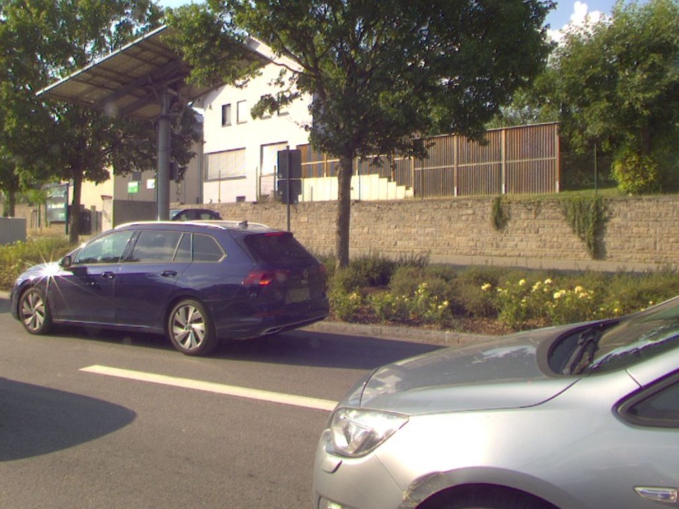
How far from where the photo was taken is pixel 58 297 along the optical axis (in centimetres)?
828

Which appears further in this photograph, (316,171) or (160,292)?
(316,171)

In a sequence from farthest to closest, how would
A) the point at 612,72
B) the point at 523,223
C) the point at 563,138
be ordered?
the point at 563,138 > the point at 523,223 > the point at 612,72

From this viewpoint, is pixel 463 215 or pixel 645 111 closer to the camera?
pixel 645 111

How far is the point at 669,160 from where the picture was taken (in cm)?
2578

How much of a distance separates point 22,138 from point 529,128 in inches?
713

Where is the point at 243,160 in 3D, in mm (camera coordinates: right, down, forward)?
(-5988, -5633, 40945)

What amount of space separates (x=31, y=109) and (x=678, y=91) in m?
19.1

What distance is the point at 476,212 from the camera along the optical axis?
24.8 m

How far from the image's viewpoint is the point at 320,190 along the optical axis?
33.4 m

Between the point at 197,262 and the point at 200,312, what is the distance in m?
0.58

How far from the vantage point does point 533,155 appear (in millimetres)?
25779

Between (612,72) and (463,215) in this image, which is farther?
(463,215)

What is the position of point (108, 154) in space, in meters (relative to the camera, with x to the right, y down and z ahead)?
(-6.89, -2.85, 19.17)

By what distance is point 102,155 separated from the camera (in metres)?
17.0

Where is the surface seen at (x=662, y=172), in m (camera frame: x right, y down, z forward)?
(10.14, -2.55, 22.48)

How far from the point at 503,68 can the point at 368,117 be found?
247cm

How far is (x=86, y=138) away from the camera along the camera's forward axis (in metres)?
17.8

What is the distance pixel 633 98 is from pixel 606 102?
746 millimetres

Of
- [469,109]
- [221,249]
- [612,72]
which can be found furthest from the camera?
[612,72]

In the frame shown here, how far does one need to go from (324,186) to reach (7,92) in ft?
64.2

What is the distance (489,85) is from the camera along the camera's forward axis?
956 cm

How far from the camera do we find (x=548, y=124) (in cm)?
2534
